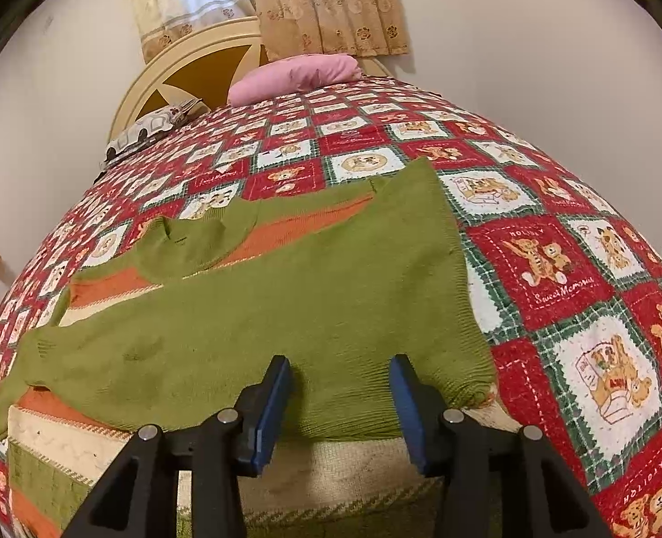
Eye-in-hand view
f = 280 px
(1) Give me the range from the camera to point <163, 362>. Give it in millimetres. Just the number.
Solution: 138
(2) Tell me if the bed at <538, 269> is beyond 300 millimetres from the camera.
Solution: No.
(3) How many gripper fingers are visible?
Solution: Two
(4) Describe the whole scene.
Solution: A knitted garment in green, orange and cream lies partly folded on a bed with a red, white and green teddy-bear cover. A pink pillow and a patterned one are near the curved headboard, with patterned curtains hanging behind. Black gripper jaws with blue tips reach in from the bottom.
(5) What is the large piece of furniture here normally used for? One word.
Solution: Sleeping
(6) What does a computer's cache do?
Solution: It keeps frequently used data close at hand so it can be accessed faster.
